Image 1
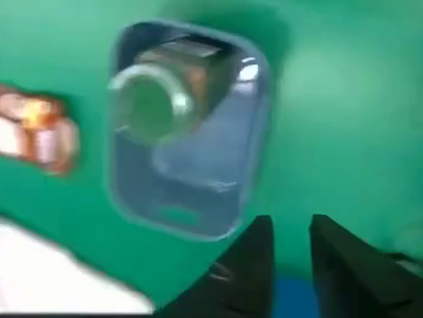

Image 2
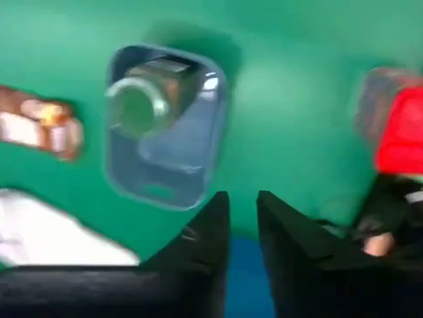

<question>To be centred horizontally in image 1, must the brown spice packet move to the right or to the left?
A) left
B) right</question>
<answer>B)</answer>
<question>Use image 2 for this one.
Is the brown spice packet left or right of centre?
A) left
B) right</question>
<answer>A)</answer>
